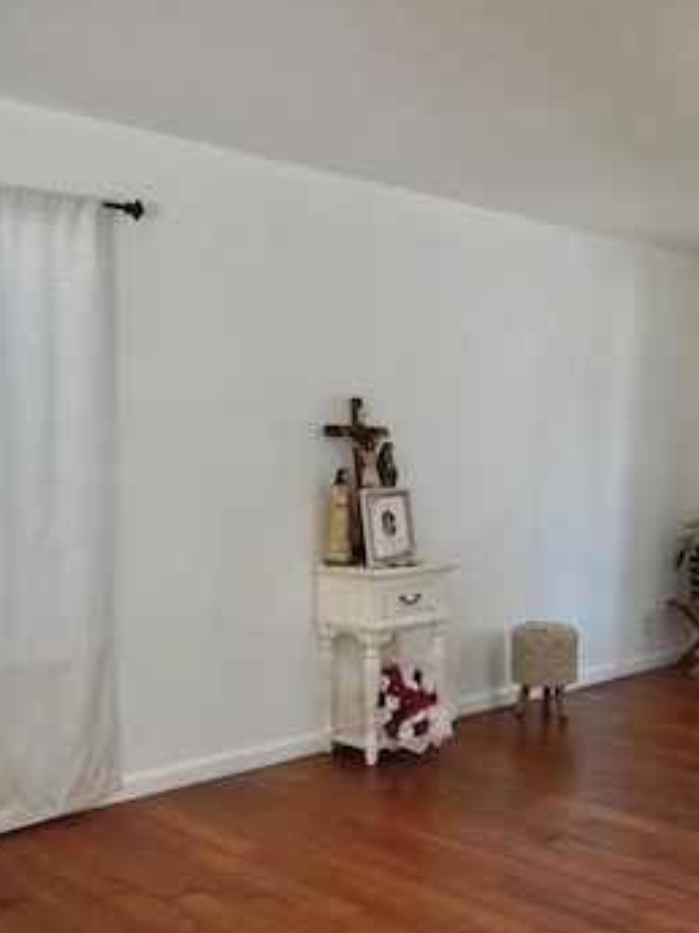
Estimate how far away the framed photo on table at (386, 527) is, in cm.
483.2
